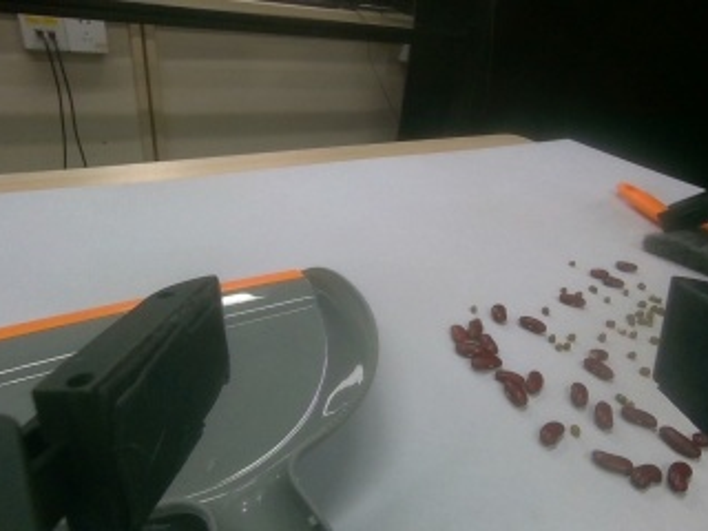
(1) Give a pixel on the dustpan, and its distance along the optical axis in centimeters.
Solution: (255, 375), 22.4 centimeters
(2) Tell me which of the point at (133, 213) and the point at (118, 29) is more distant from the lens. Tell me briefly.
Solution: The more distant is the point at (118, 29).
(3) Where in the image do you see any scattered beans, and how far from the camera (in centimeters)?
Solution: (580, 397), 22.5 centimeters
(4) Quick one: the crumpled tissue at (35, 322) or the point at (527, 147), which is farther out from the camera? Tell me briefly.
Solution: I'd need a view that shows the crumpled tissue, and this one doesn't.
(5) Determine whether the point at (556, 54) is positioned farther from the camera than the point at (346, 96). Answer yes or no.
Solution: no
